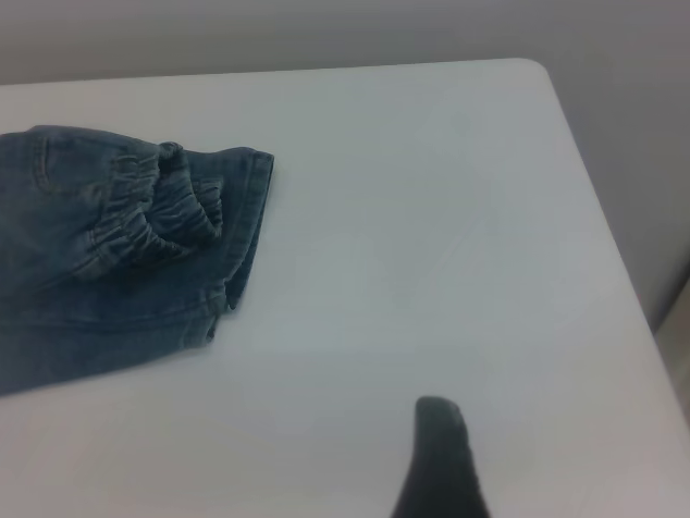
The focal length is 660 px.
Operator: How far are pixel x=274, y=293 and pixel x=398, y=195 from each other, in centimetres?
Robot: About 15.8 centimetres.
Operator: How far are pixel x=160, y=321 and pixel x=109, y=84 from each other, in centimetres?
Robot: About 34.9 centimetres.
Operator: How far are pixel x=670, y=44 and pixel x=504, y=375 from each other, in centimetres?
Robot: About 47.0 centimetres.
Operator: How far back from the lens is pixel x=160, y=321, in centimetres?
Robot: About 51.5 centimetres.
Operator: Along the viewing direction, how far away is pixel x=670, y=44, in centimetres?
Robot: About 74.1 centimetres.
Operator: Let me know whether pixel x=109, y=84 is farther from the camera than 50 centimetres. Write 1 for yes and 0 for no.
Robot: 1
